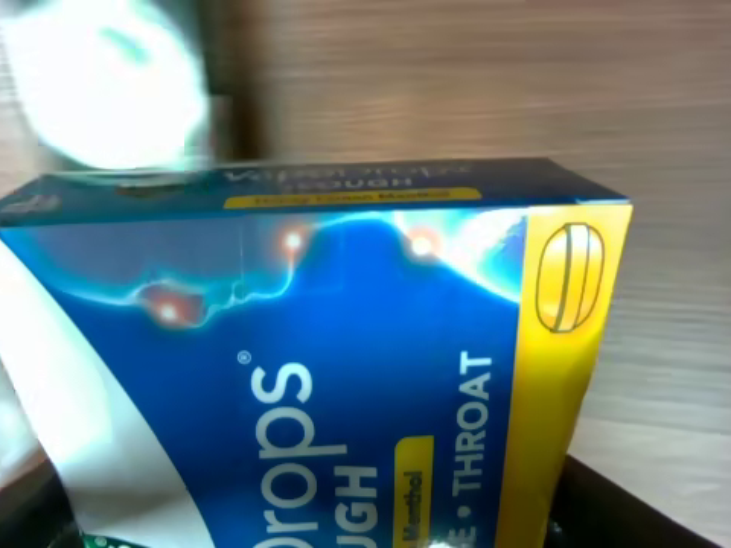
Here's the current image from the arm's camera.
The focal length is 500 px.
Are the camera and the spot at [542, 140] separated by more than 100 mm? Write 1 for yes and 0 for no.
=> 1
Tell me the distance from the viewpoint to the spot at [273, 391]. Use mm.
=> The depth is 65 mm.
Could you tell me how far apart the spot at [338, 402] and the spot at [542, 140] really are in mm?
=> That's roughly 134 mm.
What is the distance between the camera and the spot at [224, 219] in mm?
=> Close to 57 mm.
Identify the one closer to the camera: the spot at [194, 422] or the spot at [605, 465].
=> The spot at [194, 422] is closest.
